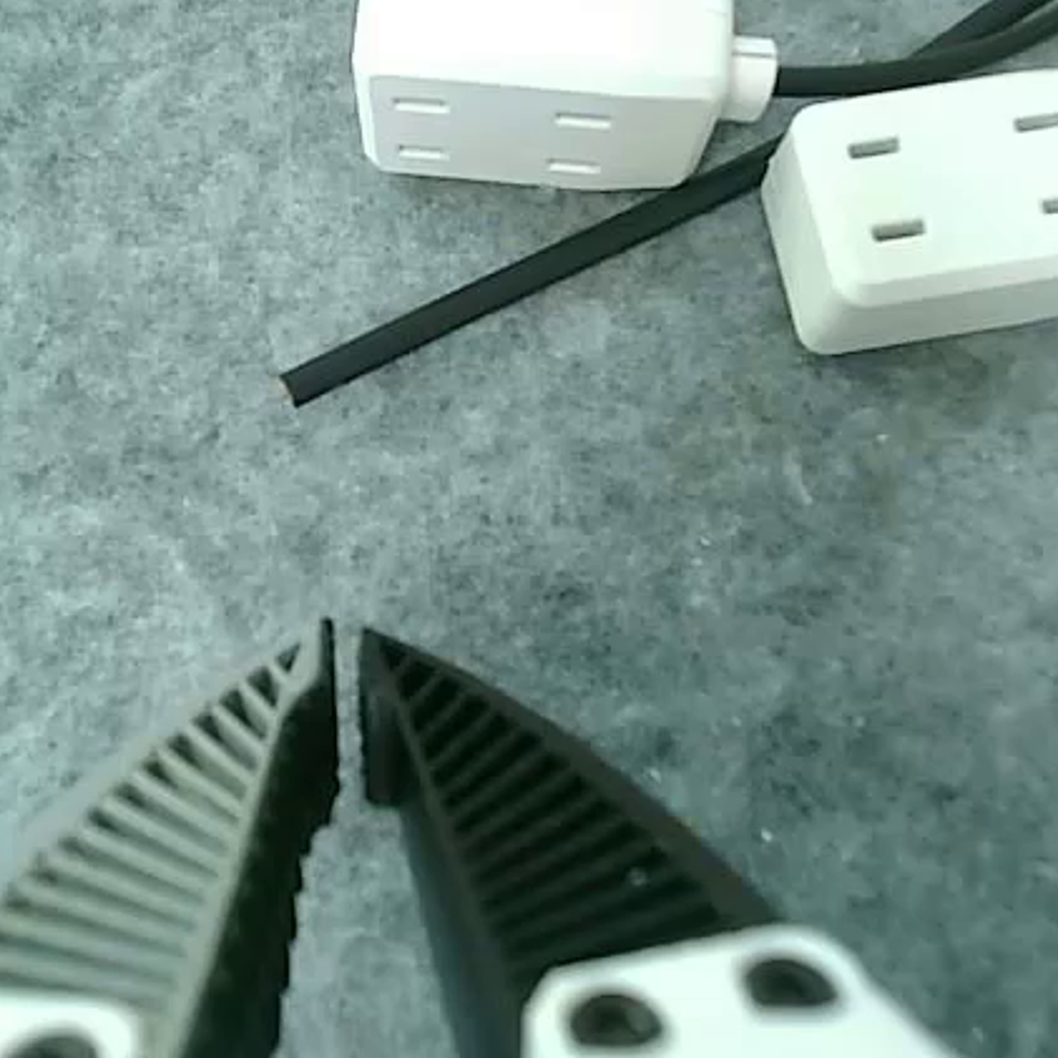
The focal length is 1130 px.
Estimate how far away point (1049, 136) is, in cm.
14.5
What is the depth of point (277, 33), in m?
0.183
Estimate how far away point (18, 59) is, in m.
0.184
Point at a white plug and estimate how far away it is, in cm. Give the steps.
Position in the image: (971, 204)
Opposite edges: (973, 81), (1012, 322)
Size in the image = √((1012 − 973)² + (322 − 81)²) = 244 px
Actual size ≈ 3.2 cm
Distance = focal length × actual size / size in the image = 1130 × 3.2 / 244 = 14.8 cm
